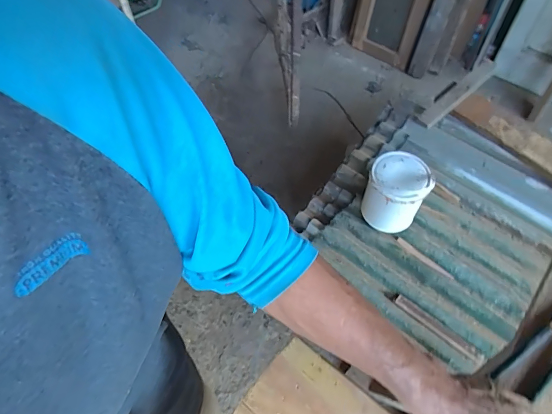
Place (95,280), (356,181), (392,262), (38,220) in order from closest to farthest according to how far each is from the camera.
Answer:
(38,220) < (95,280) < (392,262) < (356,181)

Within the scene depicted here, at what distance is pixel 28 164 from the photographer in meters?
0.172

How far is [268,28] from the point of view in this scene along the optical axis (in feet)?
8.168

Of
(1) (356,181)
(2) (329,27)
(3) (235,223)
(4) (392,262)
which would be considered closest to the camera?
(3) (235,223)

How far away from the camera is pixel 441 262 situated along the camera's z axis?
1.210 m

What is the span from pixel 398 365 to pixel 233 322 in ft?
3.545

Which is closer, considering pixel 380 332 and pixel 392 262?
pixel 380 332

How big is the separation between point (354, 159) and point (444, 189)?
34.3 cm

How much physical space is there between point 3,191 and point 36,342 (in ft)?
0.318

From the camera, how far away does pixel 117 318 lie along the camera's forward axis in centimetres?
26.3

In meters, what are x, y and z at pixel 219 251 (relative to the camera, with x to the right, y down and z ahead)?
(-0.044, 0.035, 0.291)

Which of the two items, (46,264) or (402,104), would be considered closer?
(46,264)

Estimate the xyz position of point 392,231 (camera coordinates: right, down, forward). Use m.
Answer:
(0.389, 0.082, 1.235)

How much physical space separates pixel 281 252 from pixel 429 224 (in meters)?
1.048

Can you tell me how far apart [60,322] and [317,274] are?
0.218 meters

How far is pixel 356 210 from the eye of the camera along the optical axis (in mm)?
1283

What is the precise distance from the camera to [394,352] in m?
0.351

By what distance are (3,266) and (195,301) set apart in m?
1.277

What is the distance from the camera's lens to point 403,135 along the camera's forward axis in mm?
1460

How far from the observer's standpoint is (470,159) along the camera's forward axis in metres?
1.410

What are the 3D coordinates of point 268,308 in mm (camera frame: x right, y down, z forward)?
(-7, 102, 377)

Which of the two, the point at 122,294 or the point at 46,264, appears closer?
the point at 46,264

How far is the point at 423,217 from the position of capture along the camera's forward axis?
1.272 meters
